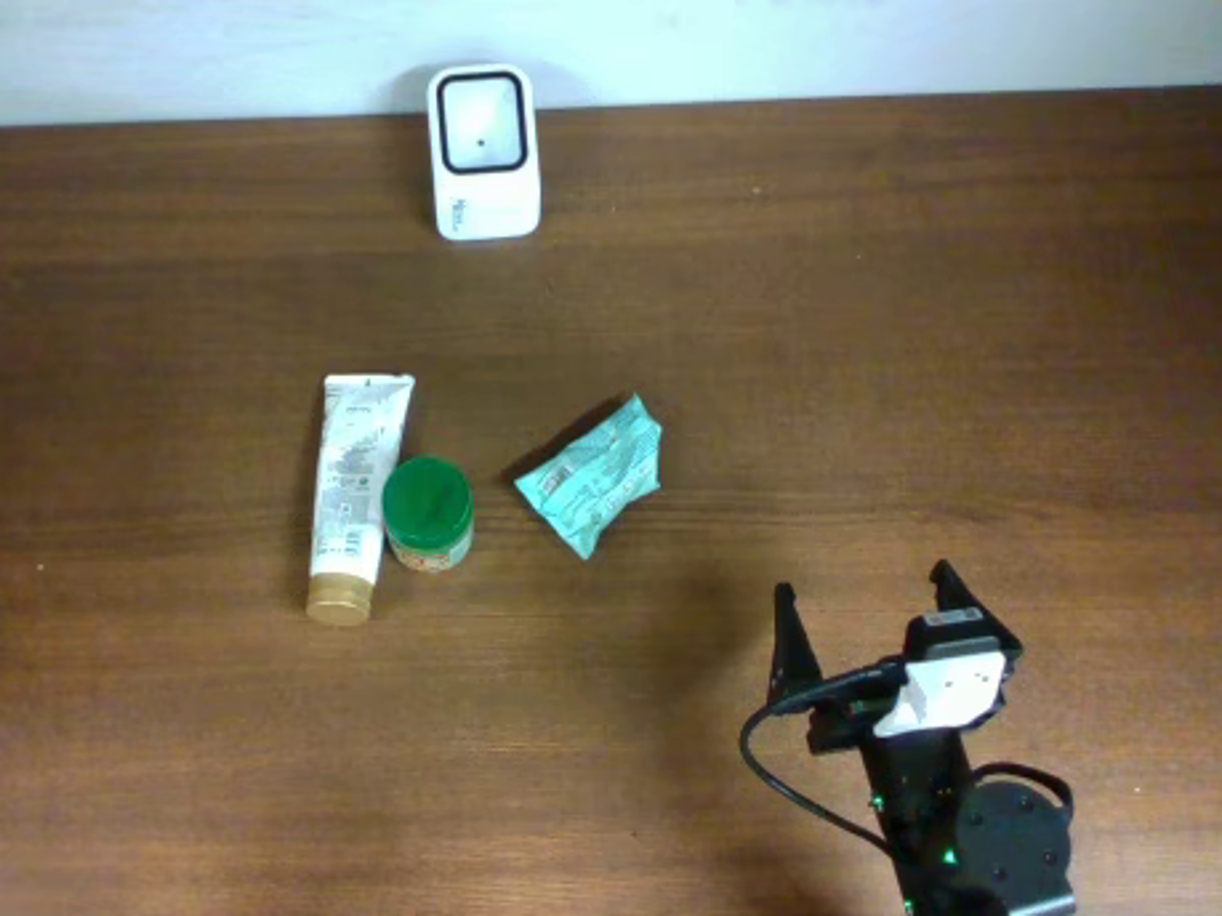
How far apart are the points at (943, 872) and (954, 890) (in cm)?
1.3
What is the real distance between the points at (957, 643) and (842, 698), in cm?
11.3
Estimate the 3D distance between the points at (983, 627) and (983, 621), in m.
0.004
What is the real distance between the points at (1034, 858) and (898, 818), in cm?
10.7
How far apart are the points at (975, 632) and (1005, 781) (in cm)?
13.3
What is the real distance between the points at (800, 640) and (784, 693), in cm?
3.5
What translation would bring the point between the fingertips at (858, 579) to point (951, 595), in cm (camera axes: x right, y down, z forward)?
5.1, 0.8, -2.1
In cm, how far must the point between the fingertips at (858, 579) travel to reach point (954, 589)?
5.7
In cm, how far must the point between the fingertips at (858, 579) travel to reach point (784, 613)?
5.8
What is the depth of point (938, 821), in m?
0.624
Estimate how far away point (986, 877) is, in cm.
59.0
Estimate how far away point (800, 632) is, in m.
0.730
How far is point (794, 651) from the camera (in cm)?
72.0
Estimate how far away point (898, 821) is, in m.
0.694
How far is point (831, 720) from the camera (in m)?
0.697
